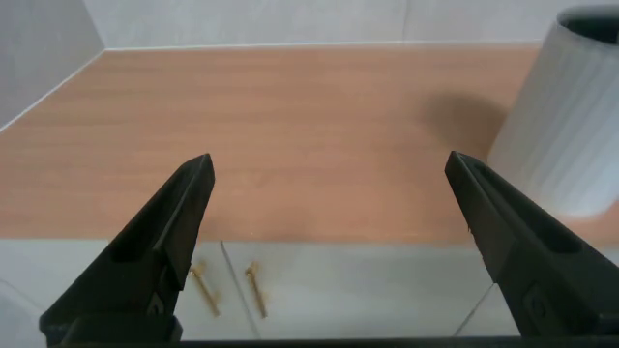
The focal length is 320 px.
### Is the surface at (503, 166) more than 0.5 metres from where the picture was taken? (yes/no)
no

